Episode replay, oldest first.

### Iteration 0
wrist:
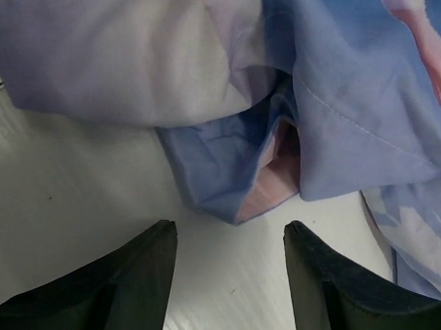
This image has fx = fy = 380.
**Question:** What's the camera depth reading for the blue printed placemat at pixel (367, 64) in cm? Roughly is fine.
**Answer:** Around 11 cm.

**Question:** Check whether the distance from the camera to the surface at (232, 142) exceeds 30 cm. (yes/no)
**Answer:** No.


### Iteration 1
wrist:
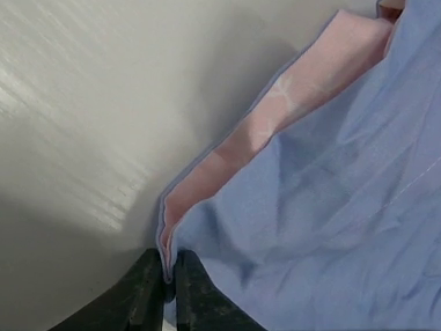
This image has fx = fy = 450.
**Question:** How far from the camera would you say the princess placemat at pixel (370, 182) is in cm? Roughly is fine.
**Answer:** Around 16 cm.


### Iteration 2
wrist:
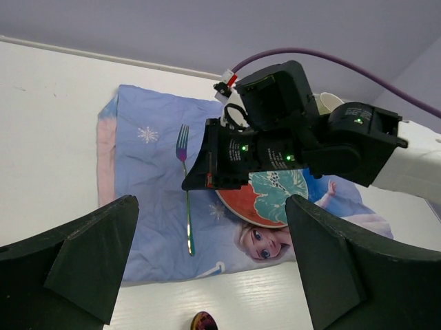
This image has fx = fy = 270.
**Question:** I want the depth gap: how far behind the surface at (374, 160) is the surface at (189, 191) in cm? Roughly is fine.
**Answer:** Around 22 cm.

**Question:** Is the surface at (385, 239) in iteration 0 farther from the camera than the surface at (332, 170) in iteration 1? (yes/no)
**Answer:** Yes.

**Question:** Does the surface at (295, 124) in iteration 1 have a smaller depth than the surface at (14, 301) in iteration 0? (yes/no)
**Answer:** No.

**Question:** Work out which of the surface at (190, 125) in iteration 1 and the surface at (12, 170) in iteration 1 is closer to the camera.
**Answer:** The surface at (12, 170) in iteration 1.

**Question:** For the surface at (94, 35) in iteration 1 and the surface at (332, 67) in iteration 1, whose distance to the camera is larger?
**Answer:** The surface at (332, 67) in iteration 1.

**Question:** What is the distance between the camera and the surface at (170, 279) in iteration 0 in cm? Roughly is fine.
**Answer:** Around 15 cm.

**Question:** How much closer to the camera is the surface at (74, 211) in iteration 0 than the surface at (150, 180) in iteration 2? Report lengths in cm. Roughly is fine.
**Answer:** 33 cm.

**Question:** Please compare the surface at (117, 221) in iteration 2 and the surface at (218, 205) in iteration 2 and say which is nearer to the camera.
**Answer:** The surface at (117, 221) in iteration 2.

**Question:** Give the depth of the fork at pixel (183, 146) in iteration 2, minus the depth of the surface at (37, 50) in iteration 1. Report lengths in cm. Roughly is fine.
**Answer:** 39 cm.

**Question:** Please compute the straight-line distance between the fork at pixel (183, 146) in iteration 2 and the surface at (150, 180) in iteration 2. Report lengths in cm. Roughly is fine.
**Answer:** Around 10 cm.

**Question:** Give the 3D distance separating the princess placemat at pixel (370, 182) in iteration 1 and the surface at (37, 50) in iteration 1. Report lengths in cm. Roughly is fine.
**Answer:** Around 11 cm.

